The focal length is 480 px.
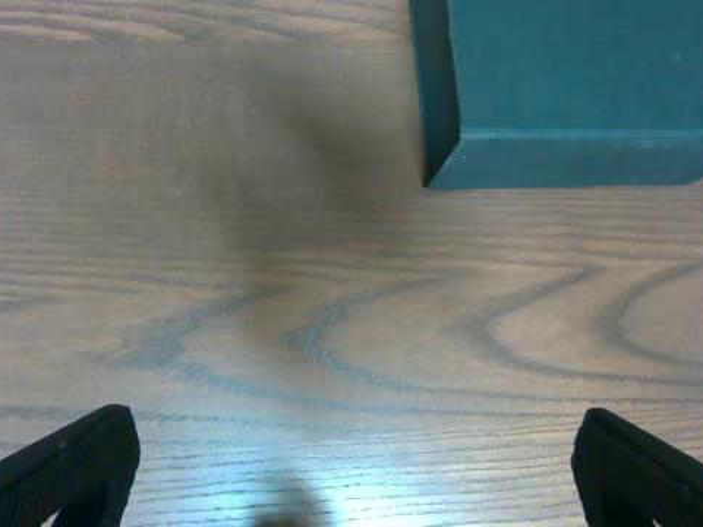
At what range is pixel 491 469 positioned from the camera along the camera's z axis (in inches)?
11.67

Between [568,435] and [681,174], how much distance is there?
19.4cm

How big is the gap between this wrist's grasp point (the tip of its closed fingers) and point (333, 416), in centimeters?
20.8

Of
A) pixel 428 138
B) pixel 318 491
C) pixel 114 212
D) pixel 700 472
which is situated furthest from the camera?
pixel 428 138

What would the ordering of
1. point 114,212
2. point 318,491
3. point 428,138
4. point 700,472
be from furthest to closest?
point 428,138 > point 114,212 > point 318,491 > point 700,472

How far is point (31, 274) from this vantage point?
29.2cm

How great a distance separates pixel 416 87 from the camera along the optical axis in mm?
344

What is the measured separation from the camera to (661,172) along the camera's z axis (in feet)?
1.049

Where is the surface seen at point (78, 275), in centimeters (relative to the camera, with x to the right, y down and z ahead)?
(-17.0, 0.8, 29.5)

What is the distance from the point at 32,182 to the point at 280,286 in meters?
0.172

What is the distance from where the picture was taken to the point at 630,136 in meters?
0.263

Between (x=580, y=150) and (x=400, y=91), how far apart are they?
0.434 ft

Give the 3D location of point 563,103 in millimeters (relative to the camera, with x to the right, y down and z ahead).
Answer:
(116, -88, 260)

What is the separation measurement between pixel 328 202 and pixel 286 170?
3.6 cm

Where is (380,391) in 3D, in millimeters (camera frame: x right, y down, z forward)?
(18, 81, 299)

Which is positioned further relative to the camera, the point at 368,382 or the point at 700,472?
the point at 368,382

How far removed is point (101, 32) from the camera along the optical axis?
0.328 metres

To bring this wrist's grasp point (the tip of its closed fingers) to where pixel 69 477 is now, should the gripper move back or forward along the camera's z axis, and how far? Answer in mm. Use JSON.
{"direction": "back", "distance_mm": 18}

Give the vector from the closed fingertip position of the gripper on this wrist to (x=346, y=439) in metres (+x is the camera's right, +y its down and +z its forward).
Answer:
(-0.002, 0.074, 0.196)

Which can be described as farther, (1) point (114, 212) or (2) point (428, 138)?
(2) point (428, 138)

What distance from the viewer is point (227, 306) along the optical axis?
30.0 centimetres

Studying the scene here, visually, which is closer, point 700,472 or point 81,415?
point 700,472

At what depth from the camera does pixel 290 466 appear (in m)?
0.285

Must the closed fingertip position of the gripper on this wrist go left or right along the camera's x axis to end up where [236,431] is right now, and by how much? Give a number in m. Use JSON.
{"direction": "left", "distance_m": 0.068}

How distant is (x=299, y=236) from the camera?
31.4 cm

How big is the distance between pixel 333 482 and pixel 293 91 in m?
0.259

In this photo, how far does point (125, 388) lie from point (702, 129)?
36.7cm
